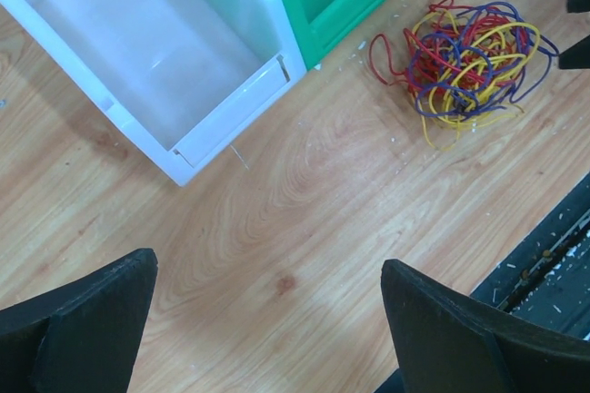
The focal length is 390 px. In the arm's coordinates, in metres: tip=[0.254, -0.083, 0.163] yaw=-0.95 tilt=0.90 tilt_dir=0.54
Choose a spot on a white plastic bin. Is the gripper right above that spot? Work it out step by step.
White plastic bin: pixel (149, 73)
Where the gripper would land: (250, 241)
Error right in the image ≈ -0.078 m
Error up in the image ≈ 0.125 m
Image right, in the arm's axes = (cos(yaw), sin(yaw)) = (cos(-0.95), sin(-0.95)) = (0.582, -0.813)
Image up, in the arm's axes = (-sin(yaw), cos(yaw)) = (0.813, 0.582)
Move = error right * image right + error up * image up = -0.078 * (0.582, -0.813) + 0.125 * (0.813, 0.582) = (0.056, 0.136) m
Target = tip + move = (0.254, -0.083) + (0.056, 0.136) = (0.310, 0.053) m
Distance to move = sqrt(0.056^2 + 0.136^2) = 0.147 m
Lined up (within 0.02 m)? 0.147 >= 0.02, so no
